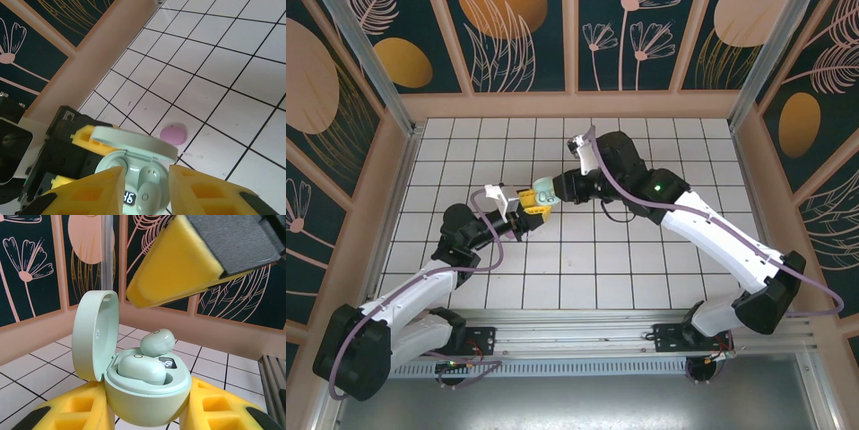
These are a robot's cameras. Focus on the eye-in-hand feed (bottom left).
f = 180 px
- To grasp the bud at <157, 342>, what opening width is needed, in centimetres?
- 1.5 centimetres.
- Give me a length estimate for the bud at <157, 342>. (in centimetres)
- 2.2 centimetres.
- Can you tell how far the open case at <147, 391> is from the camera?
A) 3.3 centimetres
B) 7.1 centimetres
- B
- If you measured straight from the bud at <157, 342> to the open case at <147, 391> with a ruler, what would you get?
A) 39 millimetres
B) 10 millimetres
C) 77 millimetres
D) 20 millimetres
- A
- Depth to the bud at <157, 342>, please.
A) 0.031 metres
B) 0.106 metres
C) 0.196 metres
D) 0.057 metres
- B
